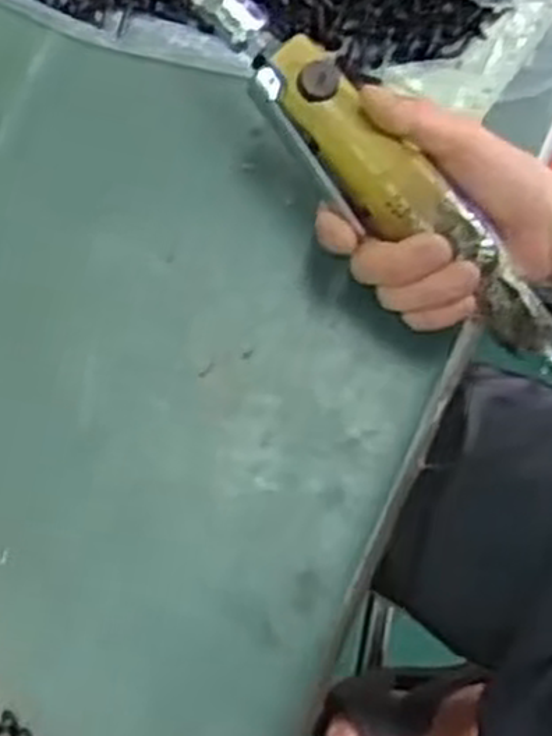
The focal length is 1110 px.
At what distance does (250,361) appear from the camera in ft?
1.88

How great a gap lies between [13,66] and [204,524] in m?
0.28

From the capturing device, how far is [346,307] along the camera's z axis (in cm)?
58.9

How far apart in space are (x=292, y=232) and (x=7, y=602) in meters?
0.24

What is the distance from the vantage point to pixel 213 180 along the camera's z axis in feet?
1.96

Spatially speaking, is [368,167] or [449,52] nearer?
[368,167]

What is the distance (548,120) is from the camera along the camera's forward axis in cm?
60.3

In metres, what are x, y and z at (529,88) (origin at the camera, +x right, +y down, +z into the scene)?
(0.130, -0.145, 0.592)

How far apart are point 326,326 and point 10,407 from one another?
6.62 inches

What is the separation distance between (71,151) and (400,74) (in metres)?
0.18

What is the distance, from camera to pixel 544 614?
63.4 centimetres

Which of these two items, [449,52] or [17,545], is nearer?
[17,545]

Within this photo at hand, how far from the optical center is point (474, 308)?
1.738ft

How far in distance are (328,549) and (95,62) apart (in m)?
0.29

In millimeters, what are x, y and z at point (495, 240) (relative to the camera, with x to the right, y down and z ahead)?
(101, -60, 533)

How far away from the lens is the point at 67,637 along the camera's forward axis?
1.761 feet

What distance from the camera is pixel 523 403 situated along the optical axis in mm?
725

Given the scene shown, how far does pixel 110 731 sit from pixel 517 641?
0.779 ft

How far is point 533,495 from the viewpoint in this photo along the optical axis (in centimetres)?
64.5

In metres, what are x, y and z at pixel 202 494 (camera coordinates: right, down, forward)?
(-0.037, 0.063, 0.562)
